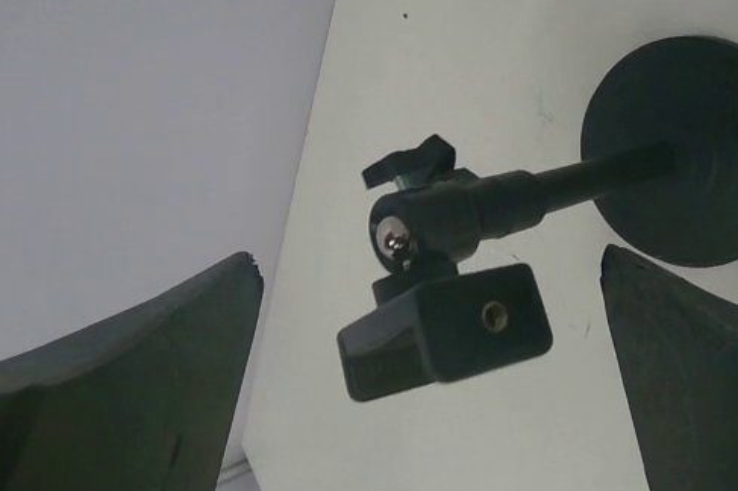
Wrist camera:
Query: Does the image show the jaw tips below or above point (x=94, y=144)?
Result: below
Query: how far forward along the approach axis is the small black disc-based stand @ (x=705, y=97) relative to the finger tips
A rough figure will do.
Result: 5 inches
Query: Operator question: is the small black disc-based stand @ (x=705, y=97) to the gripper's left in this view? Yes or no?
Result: no
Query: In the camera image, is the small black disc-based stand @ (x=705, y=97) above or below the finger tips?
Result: above
